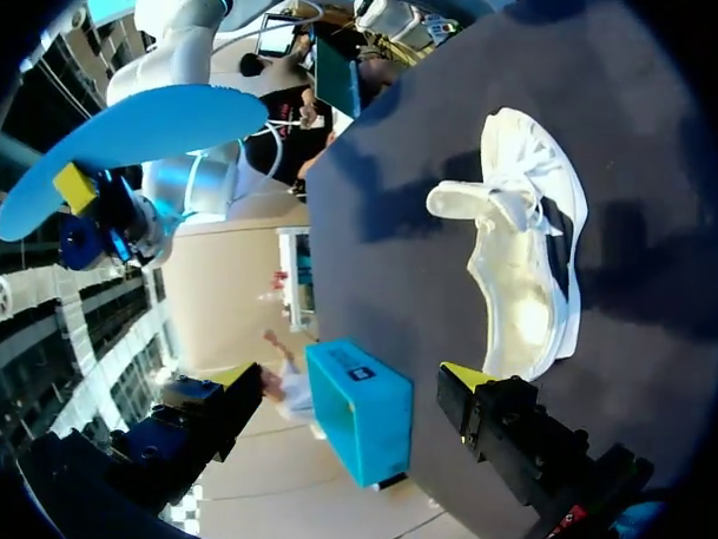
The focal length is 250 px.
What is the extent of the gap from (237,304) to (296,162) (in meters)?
1.561

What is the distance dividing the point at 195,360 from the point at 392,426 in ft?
8.289

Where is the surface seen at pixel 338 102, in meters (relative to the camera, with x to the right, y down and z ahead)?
(-0.070, -0.635, 0.791)

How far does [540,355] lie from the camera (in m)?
0.167

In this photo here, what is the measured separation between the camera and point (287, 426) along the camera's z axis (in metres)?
2.098

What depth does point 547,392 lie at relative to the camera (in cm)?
21.8

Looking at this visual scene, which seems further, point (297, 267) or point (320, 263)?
point (297, 267)

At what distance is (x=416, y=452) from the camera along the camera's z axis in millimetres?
474

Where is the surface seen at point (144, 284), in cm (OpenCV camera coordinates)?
(-489.6, 33.7, 413.3)

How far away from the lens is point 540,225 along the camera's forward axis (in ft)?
0.532

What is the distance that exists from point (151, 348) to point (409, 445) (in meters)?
6.352

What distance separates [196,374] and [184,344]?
14.83 inches

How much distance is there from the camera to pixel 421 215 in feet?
1.383

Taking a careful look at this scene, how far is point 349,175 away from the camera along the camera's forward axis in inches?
25.80

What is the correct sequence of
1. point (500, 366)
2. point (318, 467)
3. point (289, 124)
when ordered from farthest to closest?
point (318, 467), point (289, 124), point (500, 366)

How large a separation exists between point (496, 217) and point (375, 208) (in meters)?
0.381

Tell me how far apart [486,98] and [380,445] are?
0.674 meters

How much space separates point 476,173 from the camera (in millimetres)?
304

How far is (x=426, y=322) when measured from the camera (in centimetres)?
43.9

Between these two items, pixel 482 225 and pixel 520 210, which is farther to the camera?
pixel 482 225

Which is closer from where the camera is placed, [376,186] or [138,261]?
[138,261]

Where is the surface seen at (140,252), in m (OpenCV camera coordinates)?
(-0.272, -0.022, 0.223)

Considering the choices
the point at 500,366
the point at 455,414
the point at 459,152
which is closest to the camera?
the point at 455,414
